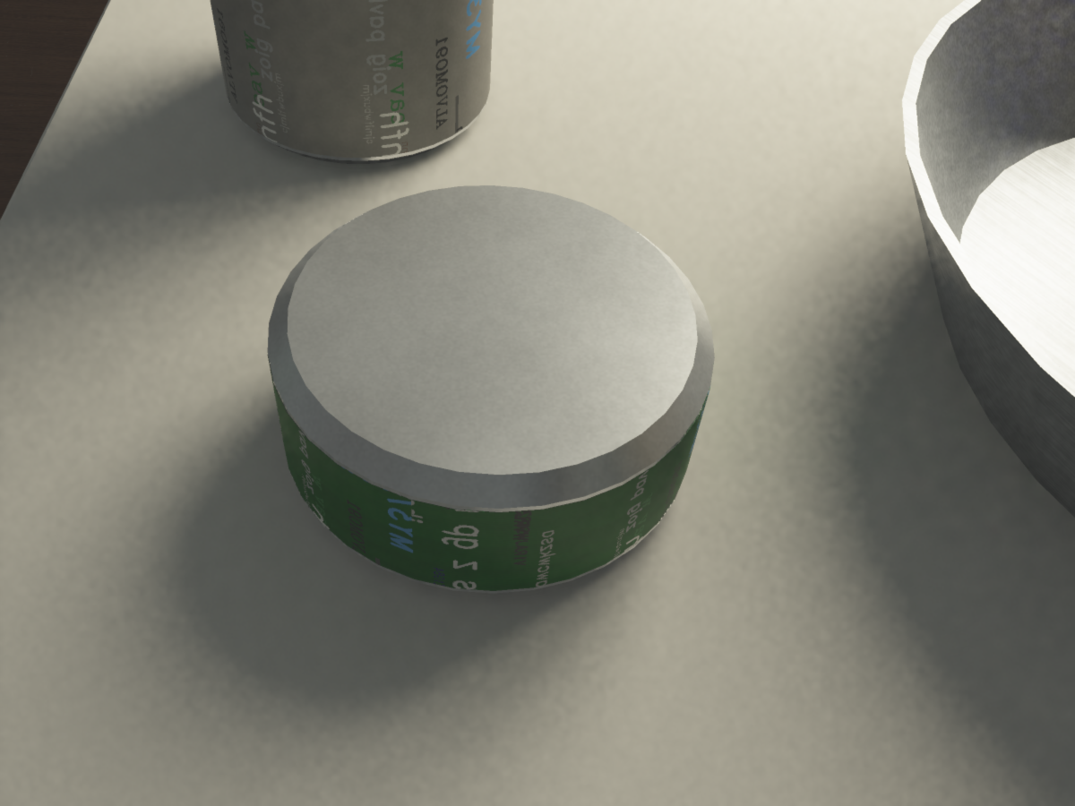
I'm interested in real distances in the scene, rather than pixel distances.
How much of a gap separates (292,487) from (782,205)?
153 mm

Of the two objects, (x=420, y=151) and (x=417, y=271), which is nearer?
(x=417, y=271)

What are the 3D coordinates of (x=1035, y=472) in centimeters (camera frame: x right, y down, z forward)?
(10.6, 1.5, 22.5)

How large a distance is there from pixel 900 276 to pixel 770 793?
143 millimetres

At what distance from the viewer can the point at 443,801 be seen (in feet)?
0.57

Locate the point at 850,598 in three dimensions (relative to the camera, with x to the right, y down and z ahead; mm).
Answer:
(61, 38, 205)

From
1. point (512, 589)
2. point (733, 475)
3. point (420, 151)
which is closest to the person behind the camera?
point (512, 589)

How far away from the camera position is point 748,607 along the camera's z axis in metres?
0.20

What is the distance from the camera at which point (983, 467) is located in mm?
229

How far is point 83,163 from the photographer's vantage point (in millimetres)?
276

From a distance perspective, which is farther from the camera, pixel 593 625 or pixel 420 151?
pixel 420 151

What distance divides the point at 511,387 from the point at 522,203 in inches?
2.04

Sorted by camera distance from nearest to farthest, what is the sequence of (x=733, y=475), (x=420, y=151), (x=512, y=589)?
(x=512, y=589) → (x=733, y=475) → (x=420, y=151)

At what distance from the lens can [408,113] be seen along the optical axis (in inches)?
10.69

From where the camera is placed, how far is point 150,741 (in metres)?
0.18

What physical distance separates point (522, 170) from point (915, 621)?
15.5 centimetres

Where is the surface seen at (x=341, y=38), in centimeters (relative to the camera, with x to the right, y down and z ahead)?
(-4.6, -8.7, 25.1)

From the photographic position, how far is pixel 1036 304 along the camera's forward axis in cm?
25.9

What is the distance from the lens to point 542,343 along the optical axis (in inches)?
7.69

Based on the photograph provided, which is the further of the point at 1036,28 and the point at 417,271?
the point at 1036,28

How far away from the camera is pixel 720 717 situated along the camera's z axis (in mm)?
187

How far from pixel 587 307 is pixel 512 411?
30 millimetres

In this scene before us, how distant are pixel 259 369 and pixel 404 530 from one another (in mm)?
69
